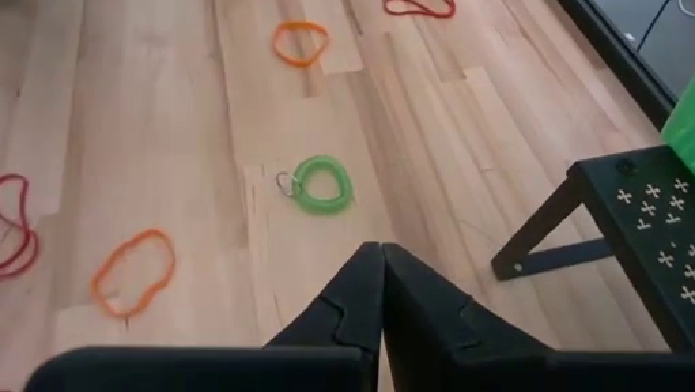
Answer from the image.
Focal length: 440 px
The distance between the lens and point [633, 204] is 8 in.
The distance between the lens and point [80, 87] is 16 in.
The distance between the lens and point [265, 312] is 12 in.
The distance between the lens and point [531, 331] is 12 in.
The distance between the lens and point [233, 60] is 17 in.
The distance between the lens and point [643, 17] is 73 in.
